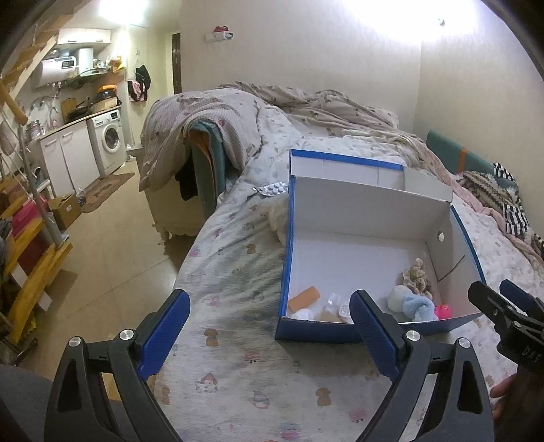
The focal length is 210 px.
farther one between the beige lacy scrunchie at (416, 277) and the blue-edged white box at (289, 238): beige lacy scrunchie
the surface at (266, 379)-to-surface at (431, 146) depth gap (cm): 95.8
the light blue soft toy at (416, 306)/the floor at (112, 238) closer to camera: light blue soft toy
